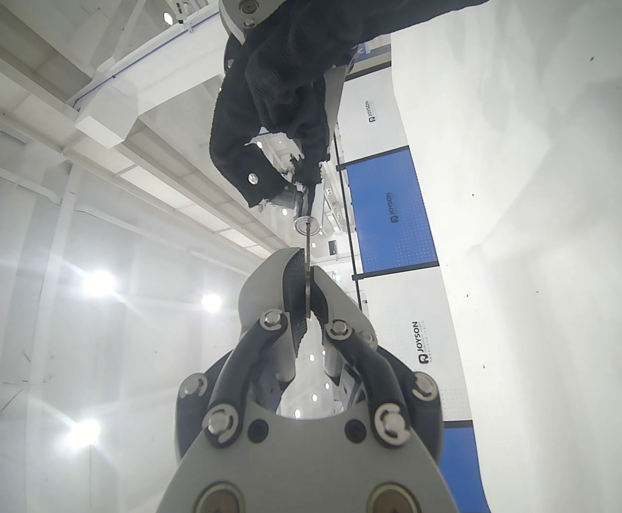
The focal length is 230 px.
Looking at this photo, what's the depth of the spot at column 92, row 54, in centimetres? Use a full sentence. In this image, the depth of the spot at column 92, row 54 is roughly 348.7 centimetres.
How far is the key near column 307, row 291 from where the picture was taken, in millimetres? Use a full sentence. Measured from the camera, the key near column 307, row 291 is 124 millimetres away.
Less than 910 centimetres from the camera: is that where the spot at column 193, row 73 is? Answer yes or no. Yes.
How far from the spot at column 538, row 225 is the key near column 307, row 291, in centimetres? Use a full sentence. The real-world distance between the key near column 307, row 291 and the spot at column 538, row 225 is approximately 19.7 centimetres.
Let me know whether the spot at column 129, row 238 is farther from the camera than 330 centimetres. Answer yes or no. Yes.
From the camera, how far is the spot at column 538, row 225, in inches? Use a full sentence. From the viewpoint of this photo, the spot at column 538, row 225 is 6.9 inches away.
